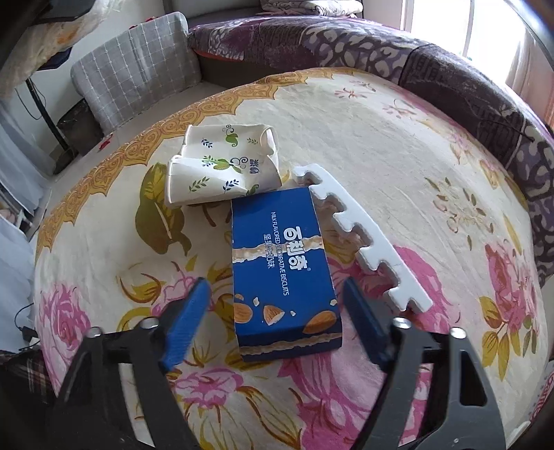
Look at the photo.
Which is at less depth: point (429,278) or point (197,308)?
The nearer to the camera, of point (429,278) and point (197,308), is point (197,308).

which is nearer, point (436,239) or point (346,175)
Of point (346,175) and point (436,239), the one nearer the lens is point (436,239).

Which one's nearer, point (400,207) or point (294,237)?
Comparing point (400,207) with point (294,237), the nearer to the camera is point (294,237).

please estimate depth for point (181,176)
[centimeters]
The depth of point (181,176) is 13.0 centimetres.

